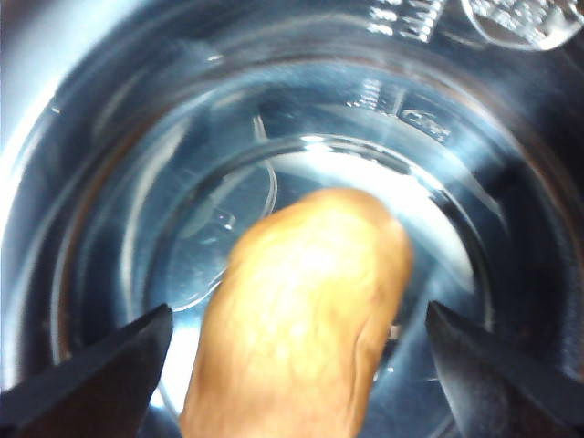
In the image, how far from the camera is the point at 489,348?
0.10 meters

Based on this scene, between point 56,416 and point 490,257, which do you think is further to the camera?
point 490,257

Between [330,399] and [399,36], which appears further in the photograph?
[399,36]

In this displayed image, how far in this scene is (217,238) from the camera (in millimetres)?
176

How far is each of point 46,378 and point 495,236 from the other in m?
0.14

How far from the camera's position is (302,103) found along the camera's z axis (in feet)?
0.53

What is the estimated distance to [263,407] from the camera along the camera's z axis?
3.63 inches

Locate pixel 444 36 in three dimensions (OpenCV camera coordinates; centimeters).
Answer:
(4.2, -5.3, 12.1)

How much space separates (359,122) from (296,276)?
8.7cm

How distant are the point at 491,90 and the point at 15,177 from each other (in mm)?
146

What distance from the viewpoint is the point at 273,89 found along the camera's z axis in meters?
0.16

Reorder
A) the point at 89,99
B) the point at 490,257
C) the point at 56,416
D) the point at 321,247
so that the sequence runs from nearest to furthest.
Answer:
1. the point at 56,416
2. the point at 321,247
3. the point at 89,99
4. the point at 490,257

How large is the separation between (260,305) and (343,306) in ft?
0.07

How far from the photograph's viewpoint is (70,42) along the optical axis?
11.1 cm

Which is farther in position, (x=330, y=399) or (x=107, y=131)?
(x=107, y=131)

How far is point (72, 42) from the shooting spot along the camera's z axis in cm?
11.1

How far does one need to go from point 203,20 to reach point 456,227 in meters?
0.12

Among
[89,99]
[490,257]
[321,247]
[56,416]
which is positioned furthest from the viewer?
[490,257]

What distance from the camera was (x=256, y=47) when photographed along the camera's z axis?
0.14 meters

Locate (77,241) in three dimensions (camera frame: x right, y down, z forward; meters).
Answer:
(-0.081, 0.009, 0.151)

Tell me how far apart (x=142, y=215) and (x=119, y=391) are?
0.279 ft

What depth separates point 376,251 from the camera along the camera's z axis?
0.11 metres

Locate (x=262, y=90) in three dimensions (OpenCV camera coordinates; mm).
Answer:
(-14, -48, 155)
